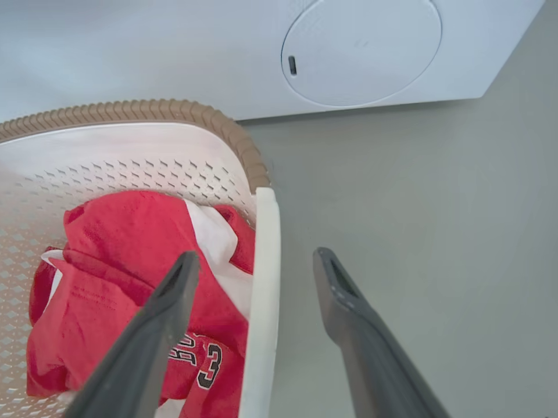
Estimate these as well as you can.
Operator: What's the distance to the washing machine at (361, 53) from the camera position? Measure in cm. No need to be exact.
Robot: It's about 17 centimetres away.
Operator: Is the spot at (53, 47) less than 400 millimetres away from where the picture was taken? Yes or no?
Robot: yes
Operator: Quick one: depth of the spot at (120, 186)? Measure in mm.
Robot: 225 millimetres from the camera.
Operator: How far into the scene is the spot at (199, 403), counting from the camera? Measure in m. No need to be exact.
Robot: Maybe 0.21 metres.
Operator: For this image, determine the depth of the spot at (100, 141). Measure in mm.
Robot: 178 millimetres from the camera.
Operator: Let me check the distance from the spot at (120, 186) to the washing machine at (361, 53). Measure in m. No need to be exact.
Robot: About 0.20 metres, straight-line.
